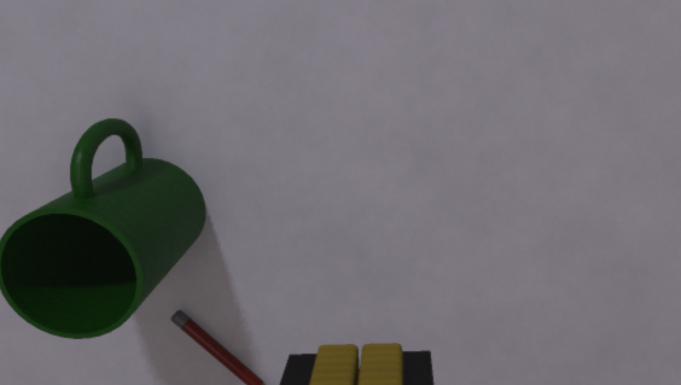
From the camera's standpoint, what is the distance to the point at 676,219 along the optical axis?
0.374 meters

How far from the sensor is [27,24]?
367mm

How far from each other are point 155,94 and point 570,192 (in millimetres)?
298

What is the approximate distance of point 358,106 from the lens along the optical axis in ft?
1.203

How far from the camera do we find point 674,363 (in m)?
0.409

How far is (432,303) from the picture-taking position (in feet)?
1.335

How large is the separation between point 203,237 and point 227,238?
0.017 meters

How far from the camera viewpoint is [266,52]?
14.18 inches

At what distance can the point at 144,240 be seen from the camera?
11.92 inches

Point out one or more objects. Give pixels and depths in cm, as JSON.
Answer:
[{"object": "pen", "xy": [220, 353], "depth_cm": 42.0}, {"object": "mug", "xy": [82, 257], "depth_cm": 36.5}]

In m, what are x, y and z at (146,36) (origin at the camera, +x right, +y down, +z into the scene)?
(-0.126, -0.103, 0.363)

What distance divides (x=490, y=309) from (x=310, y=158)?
17.9 centimetres

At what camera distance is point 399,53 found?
1.161ft

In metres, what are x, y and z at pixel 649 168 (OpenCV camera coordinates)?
(0.222, -0.017, 0.364)
